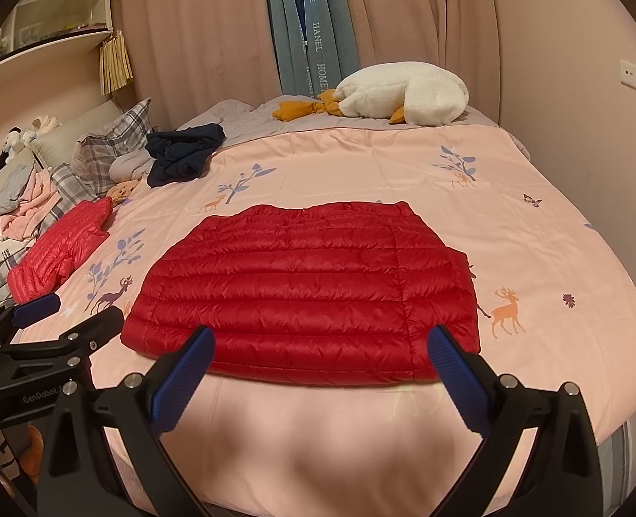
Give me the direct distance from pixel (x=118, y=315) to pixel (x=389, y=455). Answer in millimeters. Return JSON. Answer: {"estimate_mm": 244}
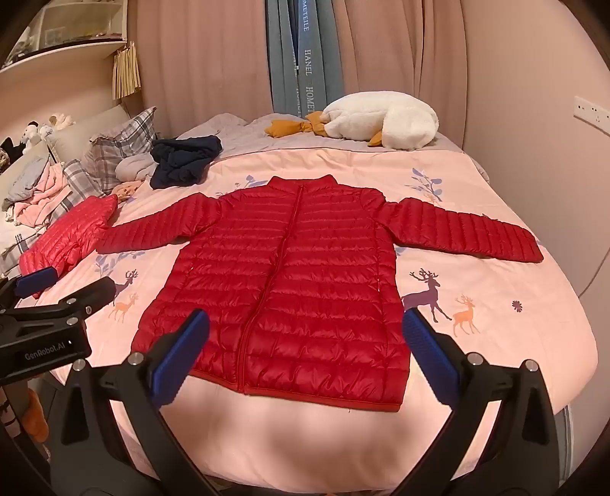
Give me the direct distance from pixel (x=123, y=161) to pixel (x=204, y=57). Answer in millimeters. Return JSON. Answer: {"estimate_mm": 881}
